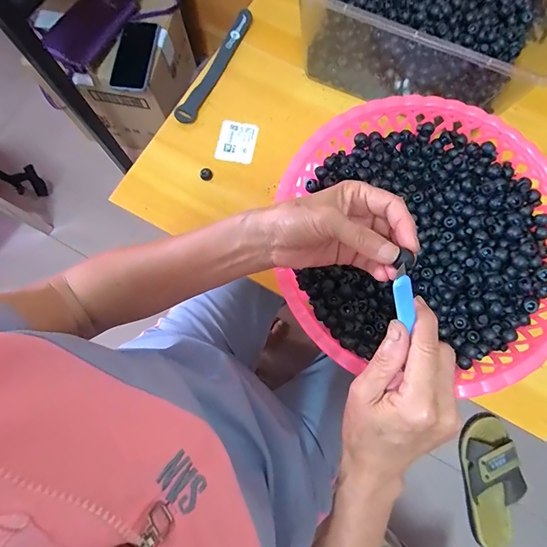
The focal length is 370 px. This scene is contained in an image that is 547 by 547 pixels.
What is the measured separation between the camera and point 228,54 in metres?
0.534

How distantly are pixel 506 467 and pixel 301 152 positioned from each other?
833 millimetres

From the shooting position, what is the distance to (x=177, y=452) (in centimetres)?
24.8

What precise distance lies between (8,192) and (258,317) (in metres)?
0.903

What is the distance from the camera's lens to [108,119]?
96.5 centimetres

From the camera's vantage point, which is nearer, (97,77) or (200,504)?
(200,504)

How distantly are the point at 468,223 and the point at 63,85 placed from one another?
1118 mm

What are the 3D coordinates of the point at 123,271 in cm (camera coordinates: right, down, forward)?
(-13.0, -0.2, 32.8)

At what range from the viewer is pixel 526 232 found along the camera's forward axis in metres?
0.388

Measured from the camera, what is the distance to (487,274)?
38.1 centimetres

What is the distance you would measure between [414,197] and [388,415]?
0.262 metres

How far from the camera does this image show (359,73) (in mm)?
484

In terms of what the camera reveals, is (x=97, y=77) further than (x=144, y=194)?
Yes

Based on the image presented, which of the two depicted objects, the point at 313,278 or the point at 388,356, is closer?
the point at 388,356

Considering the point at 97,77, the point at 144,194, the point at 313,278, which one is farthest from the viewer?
the point at 97,77

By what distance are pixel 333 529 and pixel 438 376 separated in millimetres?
145

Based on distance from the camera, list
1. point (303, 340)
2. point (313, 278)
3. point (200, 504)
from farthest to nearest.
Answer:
1. point (303, 340)
2. point (313, 278)
3. point (200, 504)

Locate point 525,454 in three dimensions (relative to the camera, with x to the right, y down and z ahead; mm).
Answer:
(644, 462, 956)

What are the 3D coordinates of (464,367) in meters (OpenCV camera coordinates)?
(0.189, 0.092, 0.367)

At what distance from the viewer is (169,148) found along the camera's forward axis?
50.0 cm

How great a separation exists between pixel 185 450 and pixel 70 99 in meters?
1.125

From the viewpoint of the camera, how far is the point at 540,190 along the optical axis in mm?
387

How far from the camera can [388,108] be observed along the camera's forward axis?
0.400 metres
